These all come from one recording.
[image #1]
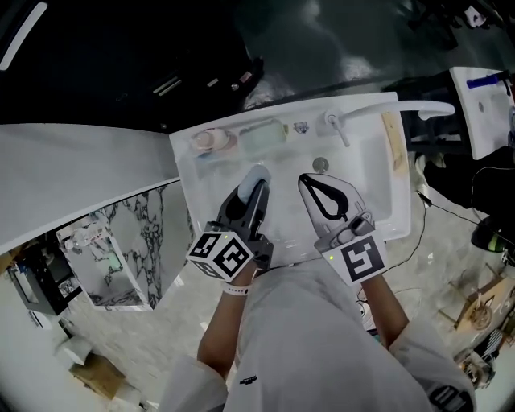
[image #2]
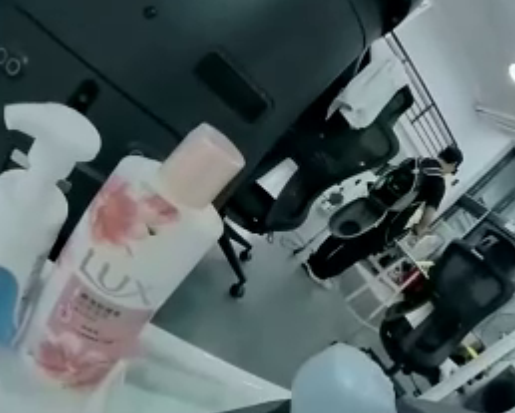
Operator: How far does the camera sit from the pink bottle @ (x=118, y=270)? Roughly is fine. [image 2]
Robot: 16 cm
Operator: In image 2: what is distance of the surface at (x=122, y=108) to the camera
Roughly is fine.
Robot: 41 cm
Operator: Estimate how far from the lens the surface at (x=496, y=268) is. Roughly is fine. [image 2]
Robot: 107 cm
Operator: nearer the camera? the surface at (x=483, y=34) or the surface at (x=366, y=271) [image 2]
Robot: the surface at (x=366, y=271)
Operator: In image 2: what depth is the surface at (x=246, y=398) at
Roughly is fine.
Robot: 29 cm
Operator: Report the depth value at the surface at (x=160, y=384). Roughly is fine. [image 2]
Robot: 25 cm
